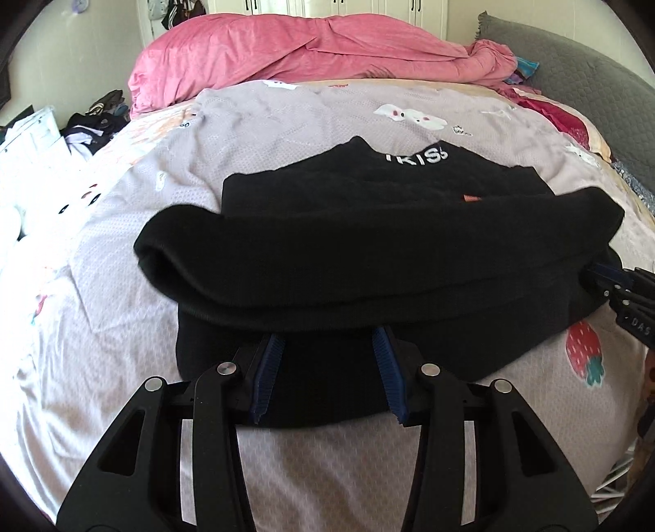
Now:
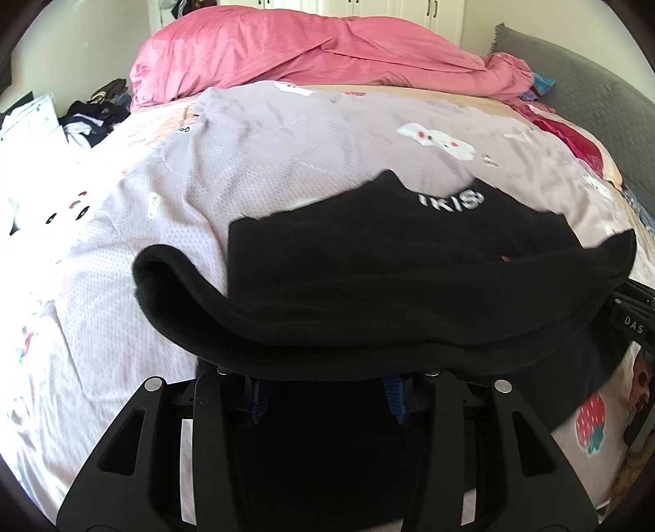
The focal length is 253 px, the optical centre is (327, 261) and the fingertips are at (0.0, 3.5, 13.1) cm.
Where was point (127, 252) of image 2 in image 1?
[139, 212]
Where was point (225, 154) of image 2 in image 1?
[221, 138]
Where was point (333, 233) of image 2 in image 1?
[304, 177]
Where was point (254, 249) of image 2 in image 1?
[242, 193]
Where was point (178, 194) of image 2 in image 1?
[181, 171]
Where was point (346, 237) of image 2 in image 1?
[315, 179]
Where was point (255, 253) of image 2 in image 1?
[243, 194]
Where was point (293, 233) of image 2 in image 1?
[275, 179]
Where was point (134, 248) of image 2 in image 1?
[144, 211]
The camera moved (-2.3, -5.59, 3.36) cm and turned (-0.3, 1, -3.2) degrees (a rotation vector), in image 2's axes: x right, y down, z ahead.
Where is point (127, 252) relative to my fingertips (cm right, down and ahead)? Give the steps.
In image 1: (139, 212)
Lens distortion: too large to triangulate
Depth by eye ≈ 17.9 cm
Right of the camera ≈ -18.4 cm
Down from the camera ≈ -0.8 cm
From the fingertips = (right, down, depth) - fingertips = (-18.4, -0.8, 17.9) - (0.0, 3.5, 13.1) = (-18.4, -4.3, 4.8) cm
Would the fingertips close on that exact spot? no
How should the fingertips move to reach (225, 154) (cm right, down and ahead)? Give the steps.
In image 1: (221, 138)
Lens distortion: too large to triangulate
Depth by eye ≈ 27.5 cm
Right of the camera ≈ -12.6 cm
Down from the camera ≈ -13.3 cm
From the fingertips = (right, down, depth) - fingertips = (-12.6, -13.3, 27.5) - (0.0, 3.5, 13.1) = (-12.6, -16.8, 14.4) cm
Would the fingertips close on that exact spot? no
